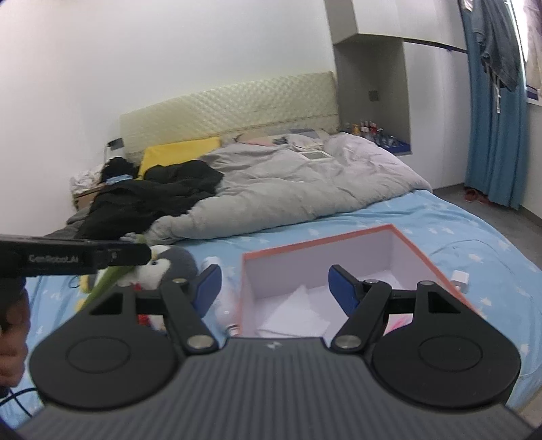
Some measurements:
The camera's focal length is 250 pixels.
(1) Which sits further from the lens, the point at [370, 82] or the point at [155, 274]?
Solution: The point at [370, 82]
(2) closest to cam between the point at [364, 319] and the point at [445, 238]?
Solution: The point at [364, 319]
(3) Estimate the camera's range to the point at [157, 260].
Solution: 0.509 m
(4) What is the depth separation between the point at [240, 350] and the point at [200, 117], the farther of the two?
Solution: 1.762 m
